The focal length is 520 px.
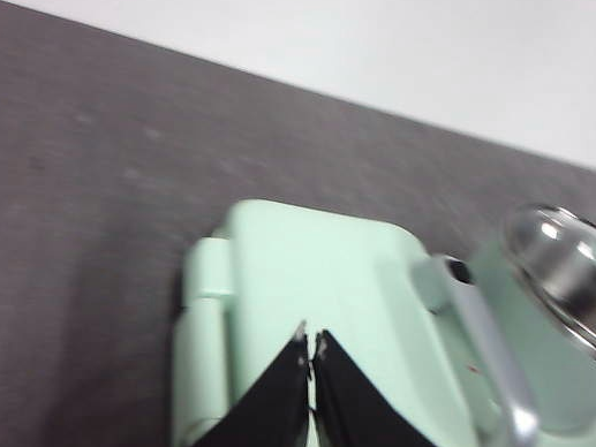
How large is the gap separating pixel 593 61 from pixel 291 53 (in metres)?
0.490

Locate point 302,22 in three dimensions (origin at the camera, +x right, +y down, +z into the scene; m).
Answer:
(0.006, -0.265, 0.689)

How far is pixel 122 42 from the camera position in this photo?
25.39 inches

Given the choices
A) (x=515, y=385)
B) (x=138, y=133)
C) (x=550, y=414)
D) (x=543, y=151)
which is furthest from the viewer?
(x=543, y=151)

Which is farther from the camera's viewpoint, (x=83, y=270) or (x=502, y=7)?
(x=502, y=7)

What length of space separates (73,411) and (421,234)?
1.339ft

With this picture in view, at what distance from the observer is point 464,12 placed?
0.723 m

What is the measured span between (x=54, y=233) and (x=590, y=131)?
0.904 m

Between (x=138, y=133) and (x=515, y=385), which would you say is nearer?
(x=515, y=385)

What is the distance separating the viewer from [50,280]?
37.3 cm

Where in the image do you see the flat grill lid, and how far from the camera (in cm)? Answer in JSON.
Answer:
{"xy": [315, 280], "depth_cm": 34.5}

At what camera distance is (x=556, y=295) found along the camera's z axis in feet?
1.275

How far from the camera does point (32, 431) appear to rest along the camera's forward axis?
30.1 cm

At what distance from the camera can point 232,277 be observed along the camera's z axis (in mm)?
331

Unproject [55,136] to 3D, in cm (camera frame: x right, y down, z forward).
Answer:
(-21.7, -7.8, 47.9)

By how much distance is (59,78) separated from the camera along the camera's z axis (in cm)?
54.1

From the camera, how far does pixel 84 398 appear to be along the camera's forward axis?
324 millimetres

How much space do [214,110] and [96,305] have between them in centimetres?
31.3
